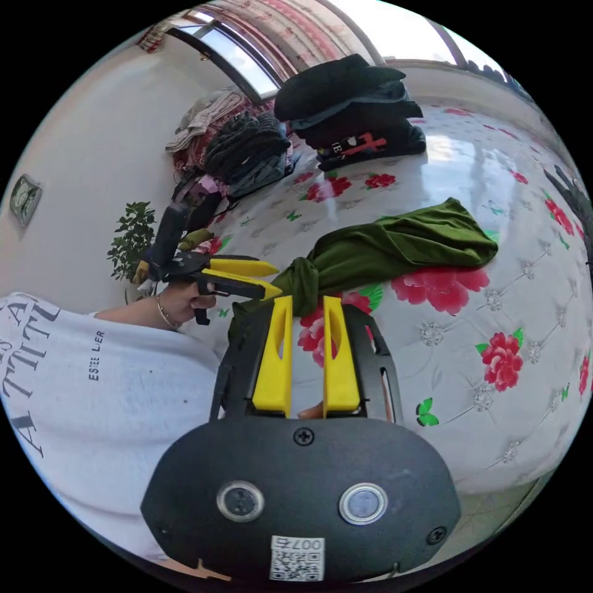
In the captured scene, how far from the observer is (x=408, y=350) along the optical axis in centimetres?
24.1

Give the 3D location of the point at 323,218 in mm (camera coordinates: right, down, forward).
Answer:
(78, -245, 477)

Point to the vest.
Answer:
(396, 244)

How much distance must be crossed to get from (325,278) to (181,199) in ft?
5.476

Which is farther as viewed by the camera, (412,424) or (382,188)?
(382,188)

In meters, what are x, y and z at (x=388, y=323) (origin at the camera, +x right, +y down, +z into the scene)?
(0.158, 0.038, 0.274)

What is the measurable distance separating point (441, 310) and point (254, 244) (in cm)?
58.5

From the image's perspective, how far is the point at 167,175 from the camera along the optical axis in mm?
1105

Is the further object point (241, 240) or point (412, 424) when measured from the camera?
point (241, 240)

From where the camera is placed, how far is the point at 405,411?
0.201 m

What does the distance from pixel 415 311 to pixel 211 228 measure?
1132 mm

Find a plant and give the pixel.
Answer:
(130, 240)

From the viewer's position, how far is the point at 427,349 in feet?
0.742

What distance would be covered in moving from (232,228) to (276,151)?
1.465ft

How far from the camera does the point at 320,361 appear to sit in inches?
12.06

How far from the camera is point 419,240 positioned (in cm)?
26.0

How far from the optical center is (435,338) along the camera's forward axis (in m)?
0.225

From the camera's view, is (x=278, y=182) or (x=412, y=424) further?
(x=278, y=182)

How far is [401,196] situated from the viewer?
0.373 metres
